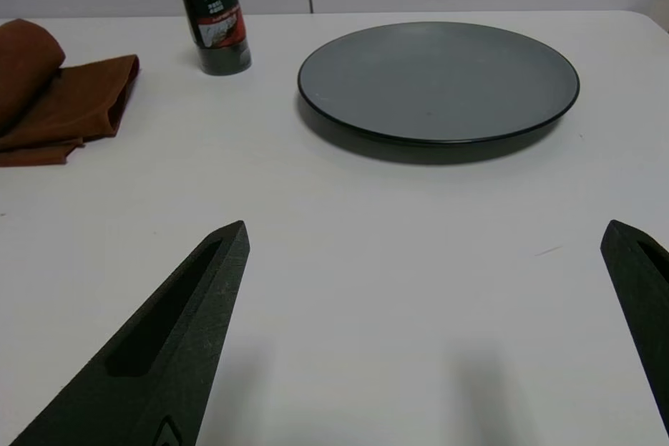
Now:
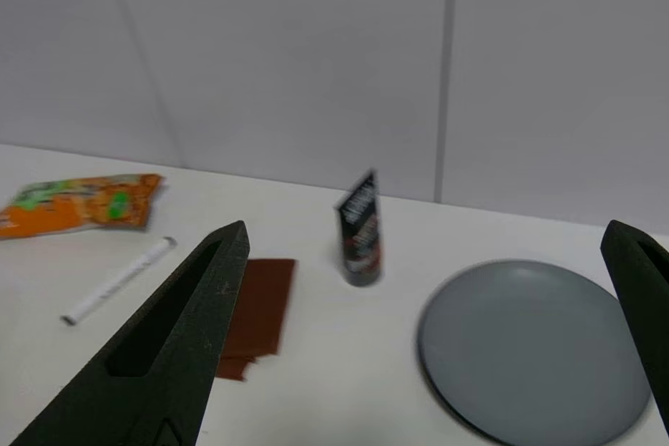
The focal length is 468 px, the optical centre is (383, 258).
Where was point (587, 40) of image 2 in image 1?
out of view
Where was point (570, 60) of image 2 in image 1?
out of view
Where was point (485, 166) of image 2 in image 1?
out of view
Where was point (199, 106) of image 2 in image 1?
out of view
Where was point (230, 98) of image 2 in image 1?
out of view
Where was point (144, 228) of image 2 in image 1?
out of view
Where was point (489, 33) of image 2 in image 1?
out of view
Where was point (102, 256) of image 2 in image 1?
out of view
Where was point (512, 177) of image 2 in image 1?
out of view
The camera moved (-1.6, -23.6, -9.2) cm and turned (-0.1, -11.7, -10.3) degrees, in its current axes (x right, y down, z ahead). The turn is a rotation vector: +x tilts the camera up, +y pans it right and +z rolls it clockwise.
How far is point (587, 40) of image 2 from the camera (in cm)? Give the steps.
Match in image 1: out of view, so can't triangulate
Depth ≈ 47.6 cm
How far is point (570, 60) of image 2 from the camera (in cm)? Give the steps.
Match in image 1: out of view, so can't triangulate
Depth ≈ 49.3 cm
